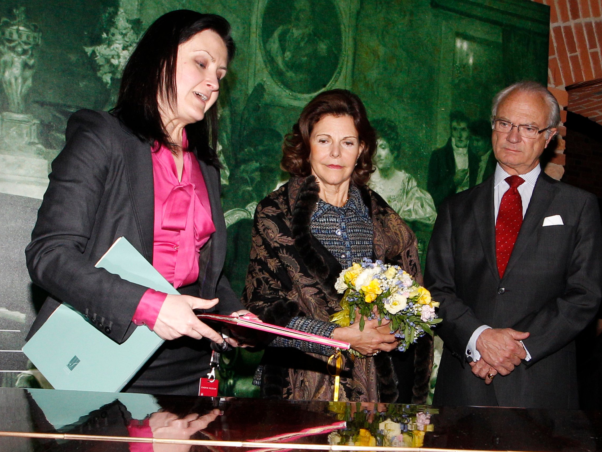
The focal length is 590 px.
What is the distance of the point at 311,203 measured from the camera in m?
2.92

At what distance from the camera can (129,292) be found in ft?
5.40

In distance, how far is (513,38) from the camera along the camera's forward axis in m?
5.31

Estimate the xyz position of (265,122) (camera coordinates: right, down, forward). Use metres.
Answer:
(-0.26, -0.75, 4.25)

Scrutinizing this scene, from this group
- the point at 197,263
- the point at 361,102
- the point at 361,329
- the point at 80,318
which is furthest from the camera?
the point at 361,102

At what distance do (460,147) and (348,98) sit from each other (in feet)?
7.47

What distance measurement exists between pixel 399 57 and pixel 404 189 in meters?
1.09

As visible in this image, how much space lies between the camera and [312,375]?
106 inches

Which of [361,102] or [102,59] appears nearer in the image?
[361,102]

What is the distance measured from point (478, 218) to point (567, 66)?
326cm

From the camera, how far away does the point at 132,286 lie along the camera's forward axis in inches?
65.4

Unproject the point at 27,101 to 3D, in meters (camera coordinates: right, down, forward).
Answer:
(-1.61, -0.73, 3.48)

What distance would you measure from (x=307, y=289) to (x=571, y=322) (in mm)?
1226

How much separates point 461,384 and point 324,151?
1339mm

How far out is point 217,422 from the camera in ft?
4.28

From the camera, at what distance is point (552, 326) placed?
106 inches

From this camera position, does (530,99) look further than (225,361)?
No

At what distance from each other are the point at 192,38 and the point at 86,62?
1813 millimetres

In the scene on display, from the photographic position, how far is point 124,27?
148 inches

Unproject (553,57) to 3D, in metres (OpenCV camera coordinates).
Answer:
(2.37, -1.58, 5.52)

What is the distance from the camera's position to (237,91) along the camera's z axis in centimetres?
418

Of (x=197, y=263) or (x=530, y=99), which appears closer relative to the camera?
(x=197, y=263)

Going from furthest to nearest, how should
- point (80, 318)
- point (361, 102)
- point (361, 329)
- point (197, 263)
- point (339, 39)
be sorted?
point (339, 39), point (361, 102), point (361, 329), point (197, 263), point (80, 318)
